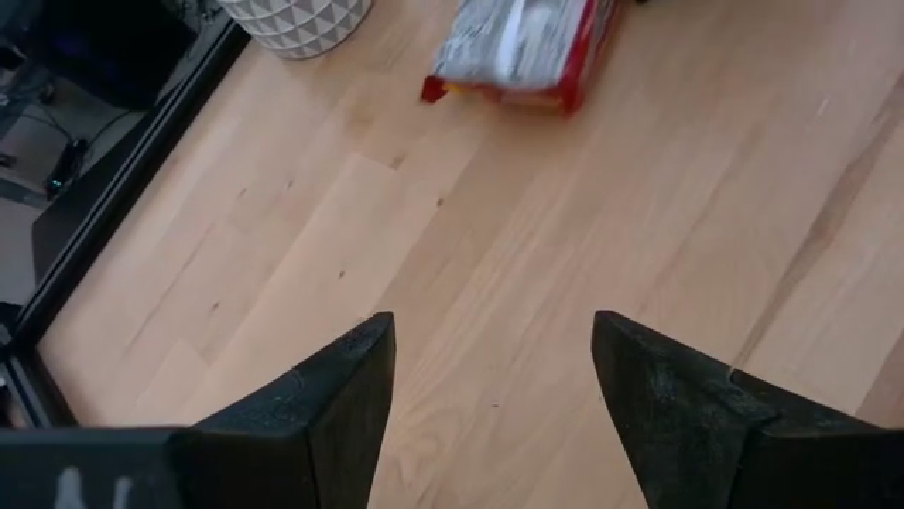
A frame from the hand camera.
(1) If this photo were printed on thin paper, held up to a light and viewed from the back, on which side would the white patterned pot at column 300, row 27 be: right or left?
Solution: Right.
(2) If the photo were flipped vertically, which side would the white patterned pot at column 300, row 27 be on, right or left?
Solution: Left.
